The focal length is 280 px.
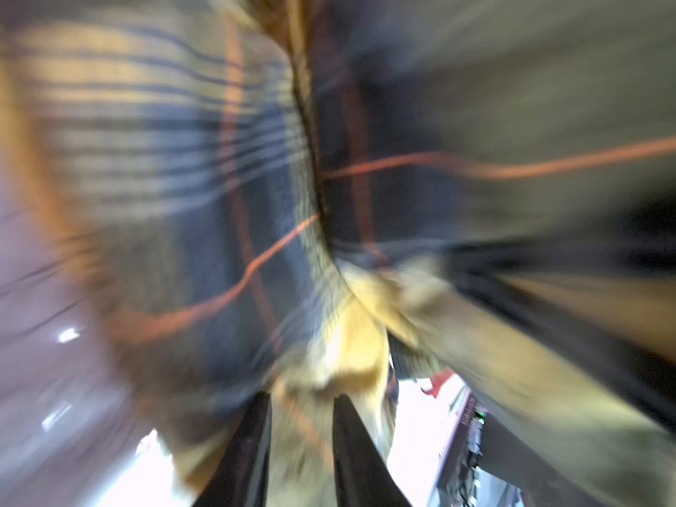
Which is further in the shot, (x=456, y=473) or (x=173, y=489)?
(x=456, y=473)

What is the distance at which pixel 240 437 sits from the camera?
7.2 cm

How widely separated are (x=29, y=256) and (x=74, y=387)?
3.7cm

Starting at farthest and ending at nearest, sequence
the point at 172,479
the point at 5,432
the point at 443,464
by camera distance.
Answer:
the point at 443,464, the point at 172,479, the point at 5,432

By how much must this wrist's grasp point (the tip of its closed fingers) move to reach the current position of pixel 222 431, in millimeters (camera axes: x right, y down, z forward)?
(-32, 12, 6)

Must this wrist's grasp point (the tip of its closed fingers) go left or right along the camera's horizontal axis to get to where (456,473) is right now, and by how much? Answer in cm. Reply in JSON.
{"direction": "right", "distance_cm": 14.3}

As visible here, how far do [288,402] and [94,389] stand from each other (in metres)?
0.065

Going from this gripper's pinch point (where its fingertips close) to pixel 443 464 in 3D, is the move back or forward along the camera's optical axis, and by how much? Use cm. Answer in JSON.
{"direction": "forward", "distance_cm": 22.2}

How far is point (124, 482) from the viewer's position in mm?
84

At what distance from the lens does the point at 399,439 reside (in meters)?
0.237

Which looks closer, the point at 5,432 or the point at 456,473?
the point at 5,432

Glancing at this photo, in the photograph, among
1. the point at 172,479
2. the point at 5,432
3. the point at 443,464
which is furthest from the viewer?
the point at 443,464

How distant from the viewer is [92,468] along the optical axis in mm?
78

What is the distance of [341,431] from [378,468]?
14 millimetres

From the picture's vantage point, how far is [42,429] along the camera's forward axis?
7.0 centimetres

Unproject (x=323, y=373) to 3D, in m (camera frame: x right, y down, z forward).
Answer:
(-0.007, 0.047, 0.120)

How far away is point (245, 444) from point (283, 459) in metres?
0.044

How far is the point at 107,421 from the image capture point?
3.15 inches

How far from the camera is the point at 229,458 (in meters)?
0.065

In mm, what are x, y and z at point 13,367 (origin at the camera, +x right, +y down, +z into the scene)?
(-84, 28, 64)

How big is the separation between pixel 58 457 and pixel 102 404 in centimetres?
1.5

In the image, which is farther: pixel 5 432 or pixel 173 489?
pixel 173 489

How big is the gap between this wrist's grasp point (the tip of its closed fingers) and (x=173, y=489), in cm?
5.4

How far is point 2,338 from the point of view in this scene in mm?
62

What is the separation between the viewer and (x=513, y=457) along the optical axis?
35.2 centimetres

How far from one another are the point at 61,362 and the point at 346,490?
0.083 meters

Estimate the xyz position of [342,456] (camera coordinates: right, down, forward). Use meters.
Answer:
(0.001, 0.048, 0.073)
